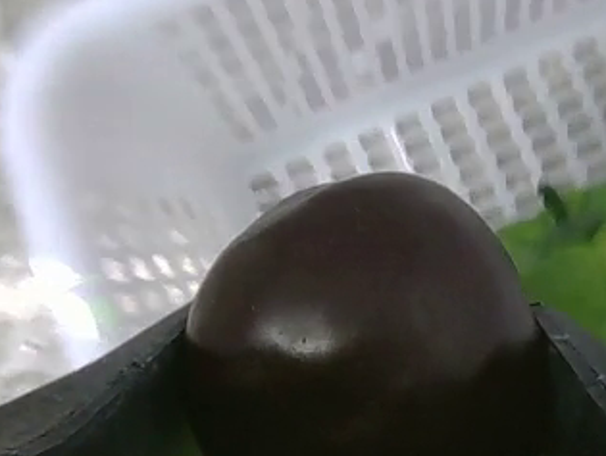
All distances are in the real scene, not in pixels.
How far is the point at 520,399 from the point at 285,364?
38mm

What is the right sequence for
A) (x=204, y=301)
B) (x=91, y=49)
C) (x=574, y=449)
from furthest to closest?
(x=91, y=49)
(x=204, y=301)
(x=574, y=449)

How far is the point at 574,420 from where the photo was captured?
10.6cm

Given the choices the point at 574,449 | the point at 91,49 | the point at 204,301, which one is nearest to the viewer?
the point at 574,449

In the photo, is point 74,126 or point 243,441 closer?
point 243,441

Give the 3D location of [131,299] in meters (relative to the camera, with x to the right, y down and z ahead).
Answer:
(-0.049, 0.021, 0.228)

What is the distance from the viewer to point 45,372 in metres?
0.319

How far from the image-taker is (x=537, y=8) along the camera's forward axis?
10.80 inches

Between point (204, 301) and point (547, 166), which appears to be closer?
point (204, 301)

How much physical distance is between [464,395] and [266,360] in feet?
0.099

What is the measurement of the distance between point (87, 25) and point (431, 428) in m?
0.164

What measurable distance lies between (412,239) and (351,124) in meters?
0.193

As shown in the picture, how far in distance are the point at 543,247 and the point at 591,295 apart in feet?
0.102

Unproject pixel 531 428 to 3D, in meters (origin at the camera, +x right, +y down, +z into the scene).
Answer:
(0.037, 0.033, 0.120)

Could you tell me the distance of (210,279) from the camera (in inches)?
5.05

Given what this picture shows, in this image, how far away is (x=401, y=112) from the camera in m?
0.301

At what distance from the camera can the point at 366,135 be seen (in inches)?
12.03

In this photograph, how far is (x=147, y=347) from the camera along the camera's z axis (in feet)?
0.394

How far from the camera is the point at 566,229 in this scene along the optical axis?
0.253 metres

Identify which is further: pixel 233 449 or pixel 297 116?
pixel 297 116

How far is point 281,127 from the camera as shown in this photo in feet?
0.998

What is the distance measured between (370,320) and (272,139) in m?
0.205

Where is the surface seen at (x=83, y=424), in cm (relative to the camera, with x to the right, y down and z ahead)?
(-2.5, 2.3, 9.1)
